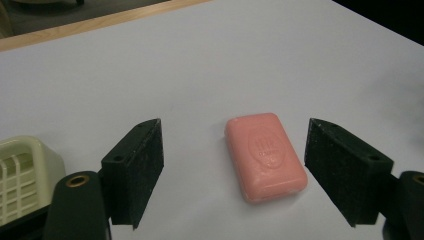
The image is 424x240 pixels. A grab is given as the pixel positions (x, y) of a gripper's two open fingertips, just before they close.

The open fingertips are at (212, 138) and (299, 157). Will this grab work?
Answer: Yes

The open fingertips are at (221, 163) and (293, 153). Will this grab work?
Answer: Yes

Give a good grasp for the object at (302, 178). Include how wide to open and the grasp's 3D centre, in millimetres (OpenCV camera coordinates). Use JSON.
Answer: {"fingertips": [[216, 169], [298, 151]], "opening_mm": 84, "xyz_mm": [44, 37, 203]}

